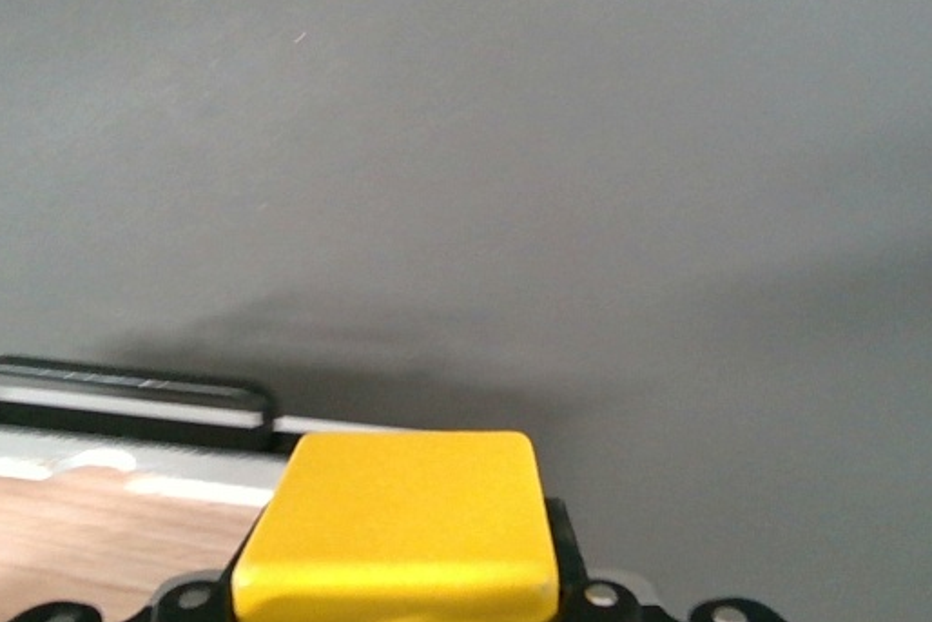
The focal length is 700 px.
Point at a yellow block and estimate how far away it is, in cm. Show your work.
Position in the image: (396, 583)
Edges: (234, 580), (557, 580)
Apparent span = 557 - 234 = 323 px
True span ~ 5.0 cm
Depth = focal length * true span / apparent span = 700 * 5.0 / 323 = 10.8 cm
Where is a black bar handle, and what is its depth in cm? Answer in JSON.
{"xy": [247, 394], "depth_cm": 36.9}
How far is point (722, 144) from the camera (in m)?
0.439
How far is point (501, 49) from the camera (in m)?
0.434
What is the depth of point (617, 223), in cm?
45.8
